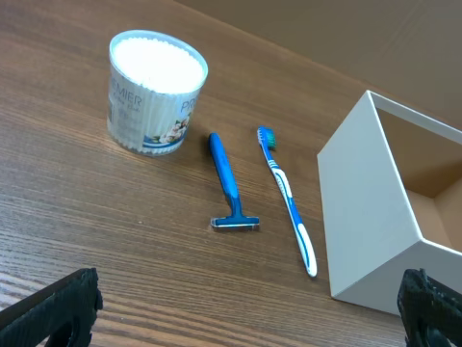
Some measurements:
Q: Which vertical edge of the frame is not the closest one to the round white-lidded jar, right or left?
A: right
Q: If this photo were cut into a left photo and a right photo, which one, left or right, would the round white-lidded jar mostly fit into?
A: left
